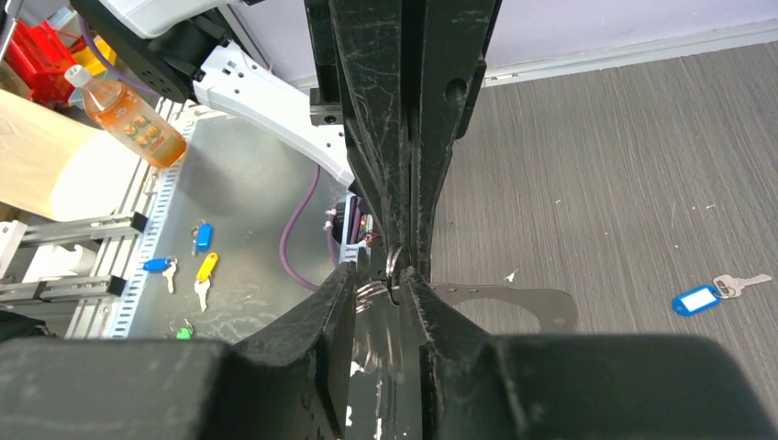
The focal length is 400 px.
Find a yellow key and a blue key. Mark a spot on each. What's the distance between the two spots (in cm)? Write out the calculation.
Yellow key: pixel (204, 274), depth ≈ 60.3 cm
Blue key: pixel (701, 298), depth ≈ 41.8 cm
Offset in the image plane ≈ 61.3 cm
Depth offset = 60.3 − 41.8 = 18.5 cm
Distance = √(offset in the image plane² + depth offset²) = √(61.3² + 18.5²) = 64.0 cm
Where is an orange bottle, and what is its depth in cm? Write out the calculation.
Pixel: (117, 109)
Edge pixels: (109, 132), (138, 96)
Apparent size = √((138 − 109)² + (132 − 96)²) = 46 px
Real size ≈ 7.4 cm
Distance from the camera = focal length × real size ÷ apparent size = 400 × 7.4 ÷ 46 = 64.3 cm
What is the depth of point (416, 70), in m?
0.13
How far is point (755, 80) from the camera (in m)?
0.52
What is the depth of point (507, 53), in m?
0.66
